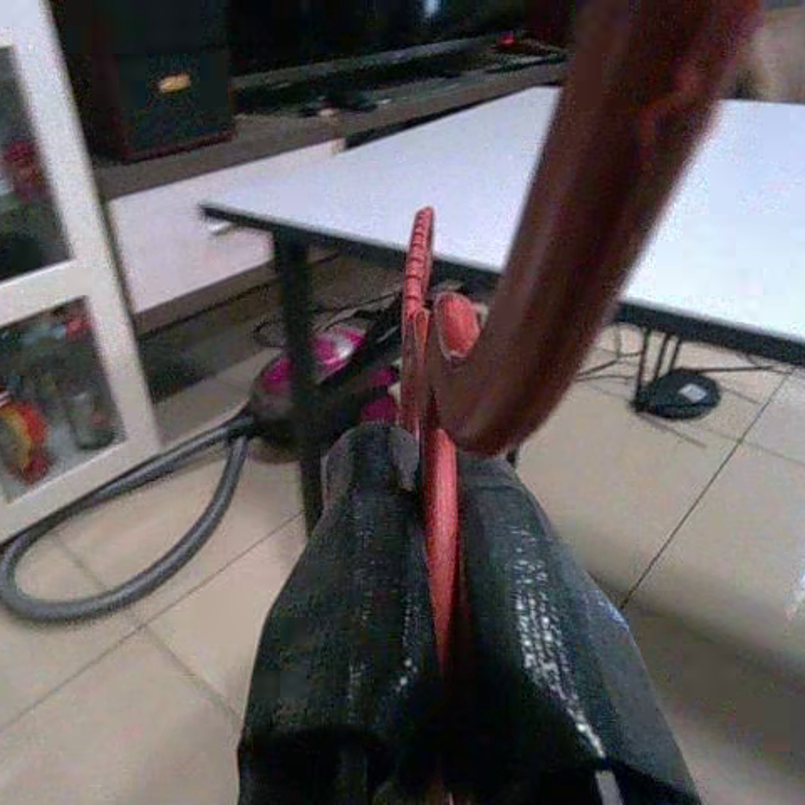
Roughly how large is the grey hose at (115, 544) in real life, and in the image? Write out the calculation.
True span ~ 40.9 cm
Opposite edges: (6, 606), (239, 476)
Span in pixels = sqrt((239 - 6)**2 + (606 - 476)**2) = 267 px
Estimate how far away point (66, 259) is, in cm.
101.2
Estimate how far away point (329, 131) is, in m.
1.302
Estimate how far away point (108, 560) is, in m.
1.100
